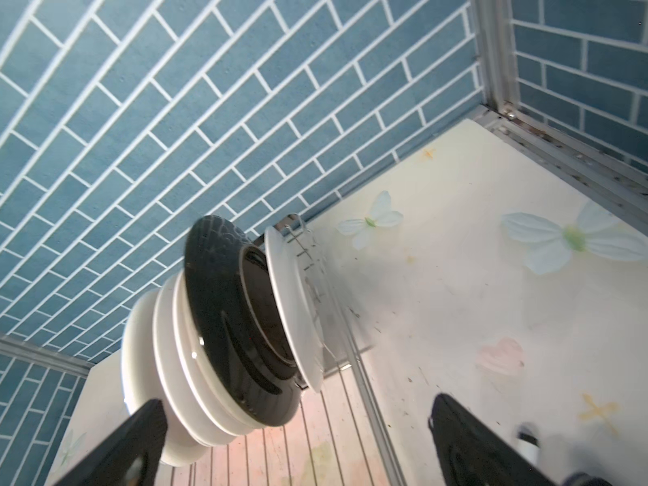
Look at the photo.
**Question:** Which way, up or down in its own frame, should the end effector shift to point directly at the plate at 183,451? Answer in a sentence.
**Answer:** To aim directly at the plate at 183,451, the end effector must shift, in its own frame, down.

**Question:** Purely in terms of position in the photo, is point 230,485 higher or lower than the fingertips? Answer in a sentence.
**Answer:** In the photo, point 230,485 appears lower than the fingertips.

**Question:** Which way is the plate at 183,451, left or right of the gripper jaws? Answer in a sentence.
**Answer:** To line up with the plate at 183,451, the gripper must shift left.

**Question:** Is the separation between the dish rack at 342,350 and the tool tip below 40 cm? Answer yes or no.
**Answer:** yes

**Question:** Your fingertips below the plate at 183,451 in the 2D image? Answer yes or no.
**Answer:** No.

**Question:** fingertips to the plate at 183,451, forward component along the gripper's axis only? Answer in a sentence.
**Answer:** Counting only the direction the gripper points, the plate at 183,451 is ahead of the jaw tips by 11.1 cm.

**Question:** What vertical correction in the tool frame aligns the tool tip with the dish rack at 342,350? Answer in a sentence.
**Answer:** The up/down move of the end effector in its own frame that lines it up with the dish rack at 342,350 is 18.5 cm down.

